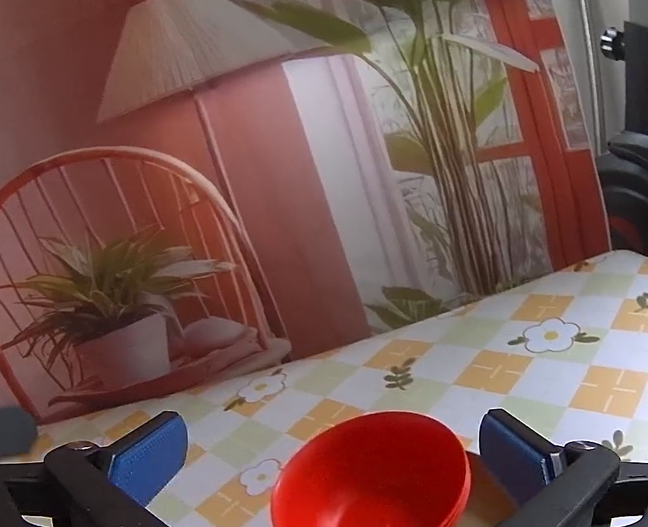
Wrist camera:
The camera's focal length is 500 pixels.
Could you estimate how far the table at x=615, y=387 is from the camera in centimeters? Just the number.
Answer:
35.5
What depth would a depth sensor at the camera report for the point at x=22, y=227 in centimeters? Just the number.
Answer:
56.2
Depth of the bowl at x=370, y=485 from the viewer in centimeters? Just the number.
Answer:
31.4
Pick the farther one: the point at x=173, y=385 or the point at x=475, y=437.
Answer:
point at x=173, y=385
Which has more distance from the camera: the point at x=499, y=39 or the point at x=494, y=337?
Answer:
point at x=499, y=39
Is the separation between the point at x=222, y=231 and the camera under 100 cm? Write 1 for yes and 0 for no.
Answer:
1
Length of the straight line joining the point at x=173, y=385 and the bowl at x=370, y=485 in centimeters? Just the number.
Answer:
44.2
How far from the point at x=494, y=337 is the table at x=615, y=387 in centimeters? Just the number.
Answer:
14.7
